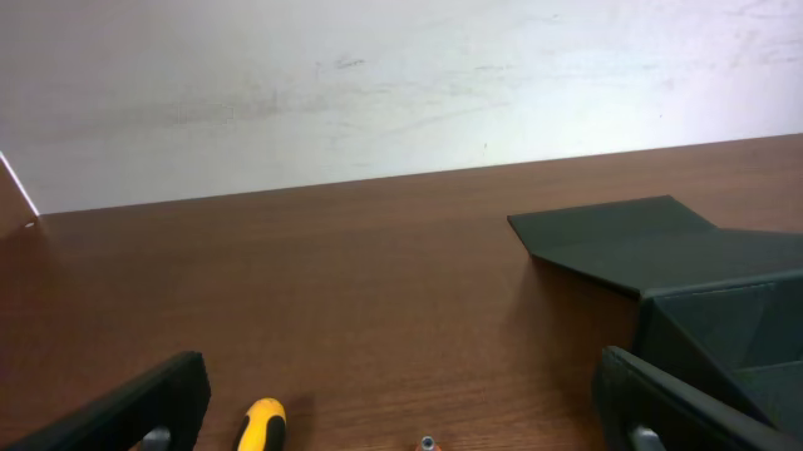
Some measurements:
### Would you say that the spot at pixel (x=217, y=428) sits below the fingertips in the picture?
Yes.

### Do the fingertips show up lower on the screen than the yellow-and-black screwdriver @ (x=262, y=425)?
No.

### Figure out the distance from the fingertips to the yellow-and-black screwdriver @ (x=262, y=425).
I'd put it at 18.8 centimetres.

